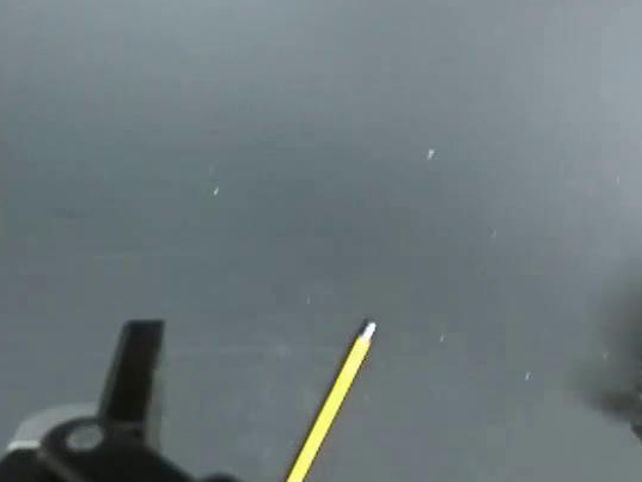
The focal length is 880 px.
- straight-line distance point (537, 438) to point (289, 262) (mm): 188
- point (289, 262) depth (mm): 512
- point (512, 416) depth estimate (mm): 543
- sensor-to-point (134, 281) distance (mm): 520
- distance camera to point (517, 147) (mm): 484
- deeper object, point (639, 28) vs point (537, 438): point (537, 438)
